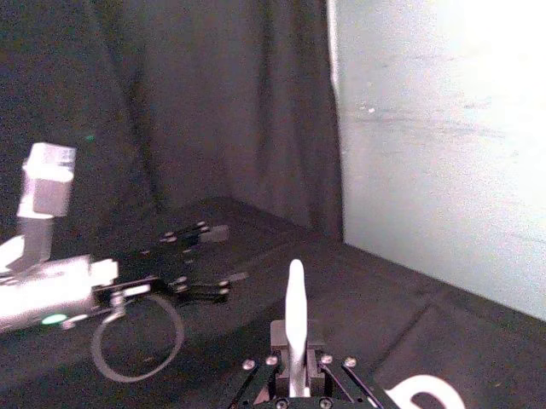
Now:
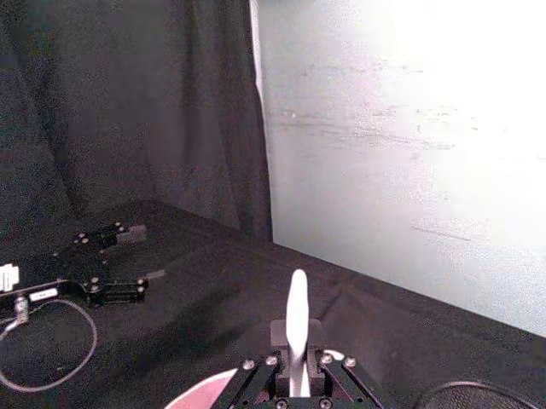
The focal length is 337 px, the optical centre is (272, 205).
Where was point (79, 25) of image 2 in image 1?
[165, 31]
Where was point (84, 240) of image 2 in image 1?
[172, 239]
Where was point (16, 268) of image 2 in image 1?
[115, 264]
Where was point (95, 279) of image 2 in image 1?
[181, 279]
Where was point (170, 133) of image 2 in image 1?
[244, 131]
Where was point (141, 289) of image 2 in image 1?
[224, 291]
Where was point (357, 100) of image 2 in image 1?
[446, 93]
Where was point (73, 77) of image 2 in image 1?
[158, 79]
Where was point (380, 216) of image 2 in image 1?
[467, 219]
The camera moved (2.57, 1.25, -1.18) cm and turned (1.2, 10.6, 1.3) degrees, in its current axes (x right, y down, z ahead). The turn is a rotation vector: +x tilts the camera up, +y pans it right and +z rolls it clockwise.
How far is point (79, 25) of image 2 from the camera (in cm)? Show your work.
Same point in image 1: (165, 31)
Lens distortion: small
With the camera's turn undone = (165, 31) rotated by (-1.2, -10.6, -1.3) degrees = (89, 29)
Disparity in x = 89 - 79 = 10 px
Pixels from centre = 89 - 272 = -183 px
Depth = (focal length · move right - pixels from centre · move ahead) / disparity = (337 · 2.57 - (-183) · (-1.18)) / 10 = (866.09 - 215.94) / 10 = 650.15 / 10 = 65.0 cm
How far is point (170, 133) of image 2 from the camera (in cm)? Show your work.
Same point in image 1: (244, 131)
Lens distortion: small
With the camera's turn undone = (244, 131) rotated by (-1.2, -10.6, -1.3) degrees = (178, 137)
Disparity in x = 178 - 170 = 8 px, too small to triangulate
Depth by eye ≈ 82.8 cm
